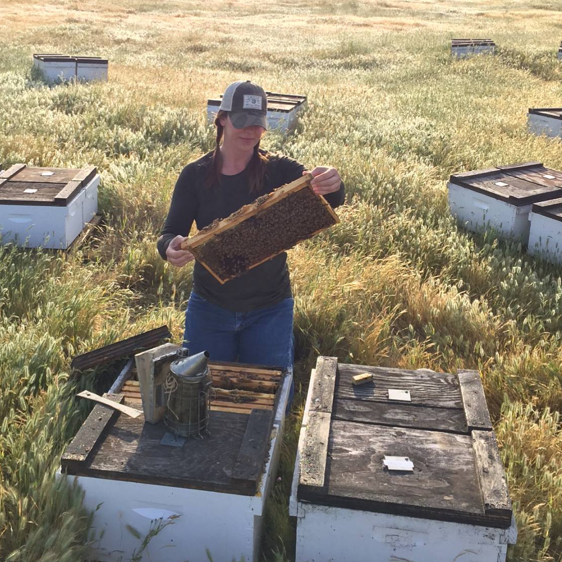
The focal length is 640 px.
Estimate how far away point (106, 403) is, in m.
3.73
